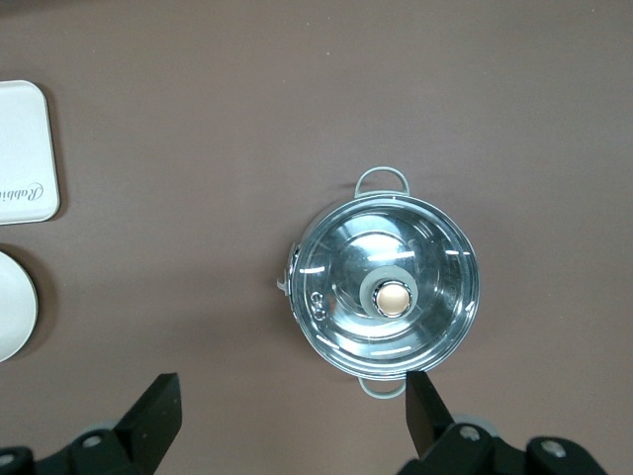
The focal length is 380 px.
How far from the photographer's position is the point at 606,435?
2.023ft

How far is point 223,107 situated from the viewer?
0.597 m

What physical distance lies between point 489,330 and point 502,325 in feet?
0.077

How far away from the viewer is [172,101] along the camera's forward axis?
1.957ft

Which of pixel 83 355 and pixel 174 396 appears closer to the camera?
pixel 174 396

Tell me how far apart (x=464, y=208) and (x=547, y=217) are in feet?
0.435

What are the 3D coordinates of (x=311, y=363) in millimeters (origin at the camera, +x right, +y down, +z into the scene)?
(-13, 204, 627)

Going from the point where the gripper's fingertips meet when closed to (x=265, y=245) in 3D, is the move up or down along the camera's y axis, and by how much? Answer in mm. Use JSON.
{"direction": "up", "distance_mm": 49}

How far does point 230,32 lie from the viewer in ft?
1.926

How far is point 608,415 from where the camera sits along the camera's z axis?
2.018 feet

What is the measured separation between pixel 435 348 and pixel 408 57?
0.432 m

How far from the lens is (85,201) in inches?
24.12

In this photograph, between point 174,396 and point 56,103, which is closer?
point 174,396

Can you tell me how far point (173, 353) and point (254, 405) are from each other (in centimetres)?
16.0

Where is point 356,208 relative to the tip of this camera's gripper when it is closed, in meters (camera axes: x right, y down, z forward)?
(0.059, -0.099, 0.332)

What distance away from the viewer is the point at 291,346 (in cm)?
62.7

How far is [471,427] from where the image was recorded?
0.105m

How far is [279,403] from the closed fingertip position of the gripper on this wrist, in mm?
518

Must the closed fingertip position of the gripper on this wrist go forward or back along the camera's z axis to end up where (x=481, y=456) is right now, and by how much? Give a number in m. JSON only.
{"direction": "back", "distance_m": 0.069}

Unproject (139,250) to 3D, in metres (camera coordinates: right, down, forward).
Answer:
(-0.290, 0.019, 0.617)

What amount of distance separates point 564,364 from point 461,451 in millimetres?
646

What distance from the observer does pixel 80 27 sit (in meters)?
0.589

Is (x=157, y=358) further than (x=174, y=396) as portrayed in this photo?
Yes

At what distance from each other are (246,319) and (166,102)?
0.367 metres

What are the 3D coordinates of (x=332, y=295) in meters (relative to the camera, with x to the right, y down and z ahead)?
(0.019, 0.077, 0.524)
